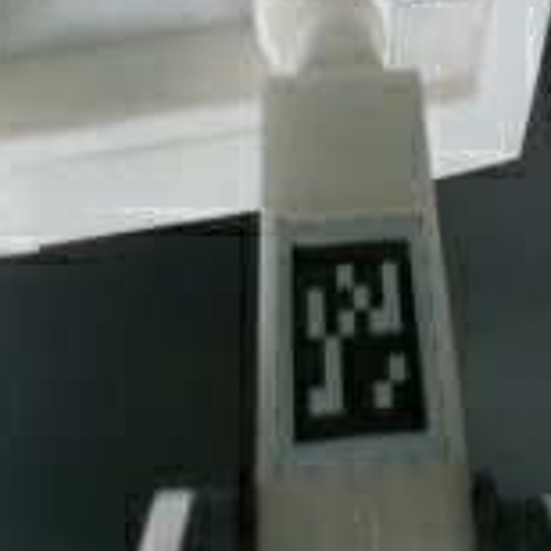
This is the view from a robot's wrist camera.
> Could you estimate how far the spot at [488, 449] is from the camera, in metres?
It's about 0.343m away.
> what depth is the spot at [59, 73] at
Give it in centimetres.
The camera is 19.0cm from the spot at [59, 73].
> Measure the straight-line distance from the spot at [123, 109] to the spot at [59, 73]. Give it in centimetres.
Close to 2.5cm.
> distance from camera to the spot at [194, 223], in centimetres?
24.1cm.
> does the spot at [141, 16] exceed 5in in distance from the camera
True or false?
true
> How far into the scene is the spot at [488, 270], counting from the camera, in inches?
Approximately 10.6in.
